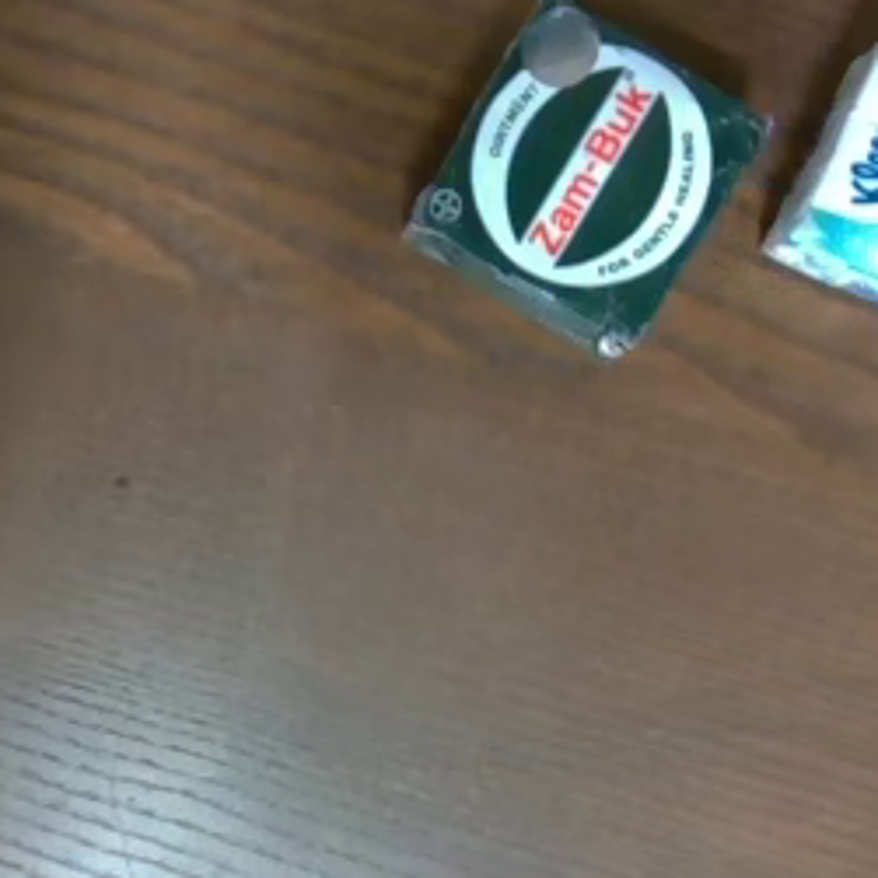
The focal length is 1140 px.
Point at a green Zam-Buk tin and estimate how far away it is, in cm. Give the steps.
Position in the image: (603, 148)
Endpoints: (511, 300), (658, 58)
Apparent span = sqrt((658 - 511)^2 + (300 - 58)^2) = 283 px
Physical span ≈ 6.3 cm
Depth = focal length * physical span / apparent span = 1140 * 6.3 / 283 = 25.4 cm
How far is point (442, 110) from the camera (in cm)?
29.0
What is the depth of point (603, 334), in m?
0.271
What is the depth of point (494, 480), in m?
0.299
